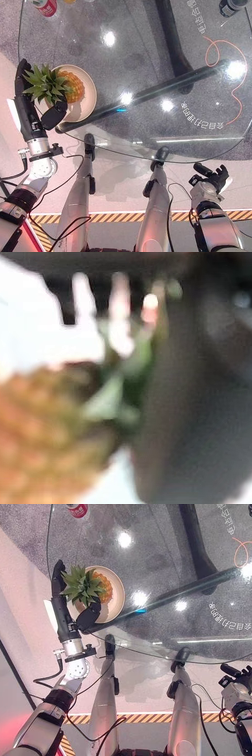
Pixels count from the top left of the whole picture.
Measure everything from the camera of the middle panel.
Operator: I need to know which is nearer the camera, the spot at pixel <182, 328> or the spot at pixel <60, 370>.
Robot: the spot at pixel <182, 328>
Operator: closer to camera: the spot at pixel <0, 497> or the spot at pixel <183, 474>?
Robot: the spot at pixel <183, 474>
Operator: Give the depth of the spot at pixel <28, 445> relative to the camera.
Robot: 13.4 cm
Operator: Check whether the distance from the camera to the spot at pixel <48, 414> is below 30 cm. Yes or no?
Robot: yes
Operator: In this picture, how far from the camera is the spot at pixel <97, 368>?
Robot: 12.8 cm
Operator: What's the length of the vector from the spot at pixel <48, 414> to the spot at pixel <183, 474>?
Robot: 7.2 cm
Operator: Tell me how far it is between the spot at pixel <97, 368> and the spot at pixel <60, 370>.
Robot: 1.8 cm
